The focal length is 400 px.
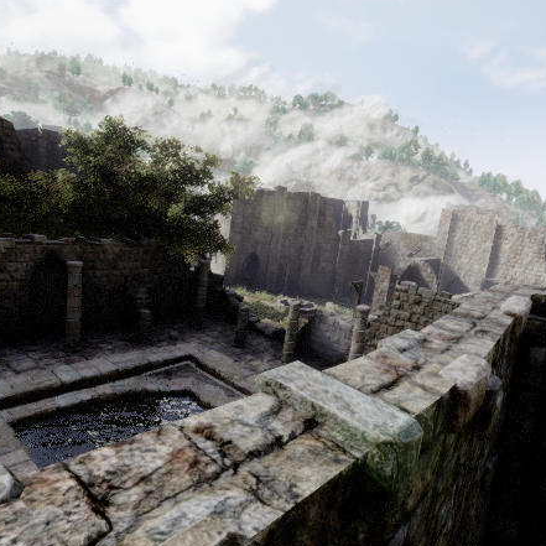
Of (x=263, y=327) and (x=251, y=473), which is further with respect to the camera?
(x=263, y=327)

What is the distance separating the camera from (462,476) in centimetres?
361

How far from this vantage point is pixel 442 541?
352 centimetres

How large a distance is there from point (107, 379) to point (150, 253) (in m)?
8.76

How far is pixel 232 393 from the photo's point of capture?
55.6 feet

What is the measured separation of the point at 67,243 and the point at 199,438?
67.9 ft

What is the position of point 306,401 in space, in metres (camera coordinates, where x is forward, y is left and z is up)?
(1.88, -0.16, -0.61)

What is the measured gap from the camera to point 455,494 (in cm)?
349

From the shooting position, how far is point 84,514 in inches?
44.6

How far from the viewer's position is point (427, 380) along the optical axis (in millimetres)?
2526

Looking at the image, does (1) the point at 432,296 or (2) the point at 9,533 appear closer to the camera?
(2) the point at 9,533

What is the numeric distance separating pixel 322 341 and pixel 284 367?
61.8ft

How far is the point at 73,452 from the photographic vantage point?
12.2 m

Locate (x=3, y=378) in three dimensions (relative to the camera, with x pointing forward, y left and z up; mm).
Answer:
(15491, 9879, -3860)

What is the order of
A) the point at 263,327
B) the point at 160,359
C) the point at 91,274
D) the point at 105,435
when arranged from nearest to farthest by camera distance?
the point at 105,435
the point at 160,359
the point at 91,274
the point at 263,327

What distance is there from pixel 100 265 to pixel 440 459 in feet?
69.2

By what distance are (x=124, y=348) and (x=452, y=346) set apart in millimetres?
18421

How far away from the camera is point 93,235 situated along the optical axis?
2578 cm

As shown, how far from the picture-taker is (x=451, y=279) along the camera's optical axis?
46.3m

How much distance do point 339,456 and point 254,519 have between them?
50cm

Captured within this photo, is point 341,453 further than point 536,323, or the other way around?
point 536,323

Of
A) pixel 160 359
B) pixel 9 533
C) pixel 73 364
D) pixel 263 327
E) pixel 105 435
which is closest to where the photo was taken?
pixel 9 533

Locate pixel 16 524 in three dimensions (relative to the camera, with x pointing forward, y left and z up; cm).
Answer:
(107, 65, -64)
